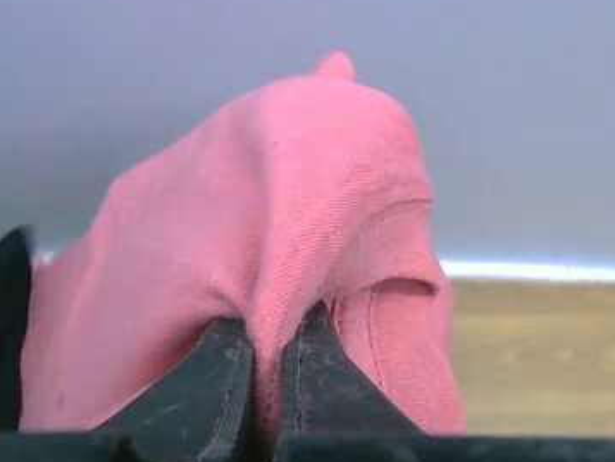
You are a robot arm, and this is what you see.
> Determine the distance from the spot at pixel (28, 219) to the spot at pixel (341, 324). In centimetres, please. Number only.
38.0
> Check whether the distance from the camera to the spot at pixel (383, 316) is below 6 centimetres. Answer yes or no.
No
> If I'm looking through this camera, how far away is the spot at pixel (398, 62) in centimetres? Number only.
33.8
> Compare the depth of the spot at pixel (28, 219) and the spot at pixel (341, 324); which is closer to the camera?
spot at pixel (341, 324)
> Range to the spot at pixel (378, 35) in centimetres? Number only.
32.1
